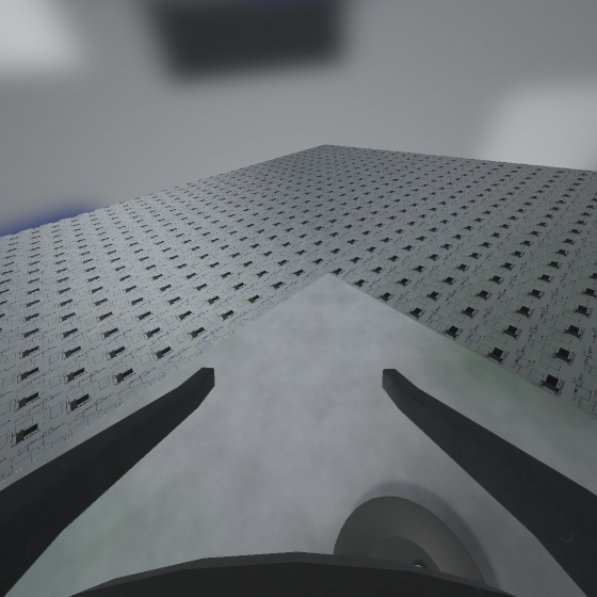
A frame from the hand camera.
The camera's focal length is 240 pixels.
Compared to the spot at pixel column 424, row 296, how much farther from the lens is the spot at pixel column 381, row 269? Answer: approximately 25.0 cm
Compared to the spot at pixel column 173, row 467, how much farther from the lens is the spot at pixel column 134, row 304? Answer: approximately 131.4 cm
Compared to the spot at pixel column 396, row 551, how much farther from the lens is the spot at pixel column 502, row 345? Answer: approximately 89.8 cm
